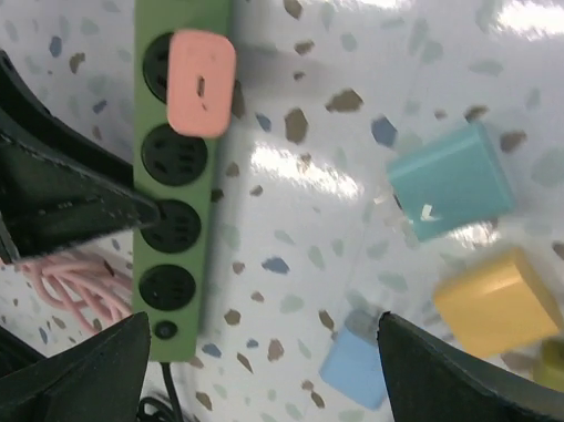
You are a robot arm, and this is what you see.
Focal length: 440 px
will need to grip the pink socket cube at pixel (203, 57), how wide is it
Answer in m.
roughly 0.028 meters
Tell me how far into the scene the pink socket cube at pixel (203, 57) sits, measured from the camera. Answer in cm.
roughly 18.3 centimeters
